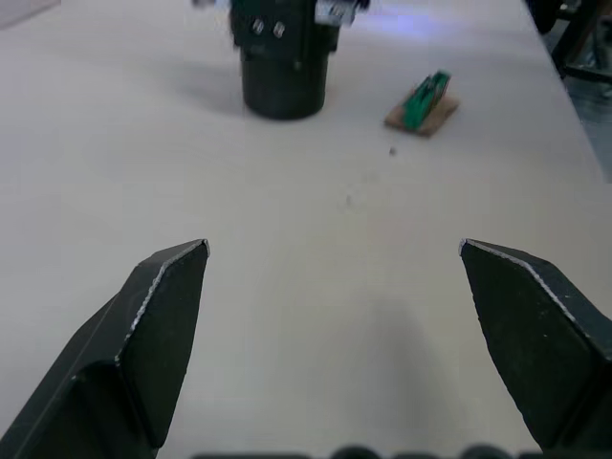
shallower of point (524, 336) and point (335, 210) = point (524, 336)
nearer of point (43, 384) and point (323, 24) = point (43, 384)
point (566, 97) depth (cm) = 25.3
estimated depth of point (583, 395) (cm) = 6.0
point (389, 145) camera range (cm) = 20.8
